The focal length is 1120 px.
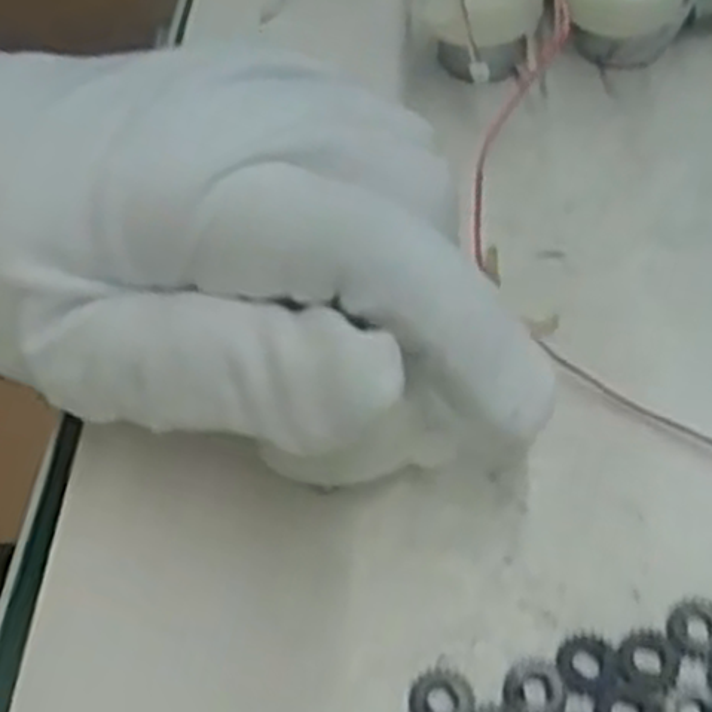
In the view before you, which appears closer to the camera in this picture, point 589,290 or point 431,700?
point 431,700

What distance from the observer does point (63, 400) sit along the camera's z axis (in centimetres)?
20.9

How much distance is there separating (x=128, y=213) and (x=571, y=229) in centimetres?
10.6

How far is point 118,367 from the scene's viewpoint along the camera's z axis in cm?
19.7

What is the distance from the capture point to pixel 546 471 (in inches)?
8.43

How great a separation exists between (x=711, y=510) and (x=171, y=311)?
105 millimetres

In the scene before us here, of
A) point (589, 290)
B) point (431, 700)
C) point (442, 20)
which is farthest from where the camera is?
point (442, 20)

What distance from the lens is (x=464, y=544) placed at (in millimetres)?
205

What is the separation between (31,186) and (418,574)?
9.8 centimetres

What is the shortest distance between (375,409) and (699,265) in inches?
4.13

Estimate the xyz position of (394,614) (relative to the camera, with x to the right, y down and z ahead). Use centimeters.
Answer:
(0.7, 4.4, 19.7)

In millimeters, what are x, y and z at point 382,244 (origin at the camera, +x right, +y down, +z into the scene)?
(5, -19, 189)

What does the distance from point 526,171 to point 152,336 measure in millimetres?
113

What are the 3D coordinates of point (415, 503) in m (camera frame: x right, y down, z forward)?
(0.011, 0.027, 0.211)

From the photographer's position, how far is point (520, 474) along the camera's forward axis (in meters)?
0.214

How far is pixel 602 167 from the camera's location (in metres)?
0.266

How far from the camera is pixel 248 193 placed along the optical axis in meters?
0.194

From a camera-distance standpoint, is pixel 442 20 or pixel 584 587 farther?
pixel 442 20

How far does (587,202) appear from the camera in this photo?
258 mm

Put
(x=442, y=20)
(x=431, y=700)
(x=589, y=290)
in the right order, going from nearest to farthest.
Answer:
(x=431, y=700)
(x=589, y=290)
(x=442, y=20)

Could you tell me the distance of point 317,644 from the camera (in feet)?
0.645

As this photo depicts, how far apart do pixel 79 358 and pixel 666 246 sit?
5.13 inches

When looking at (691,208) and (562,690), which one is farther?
(691,208)
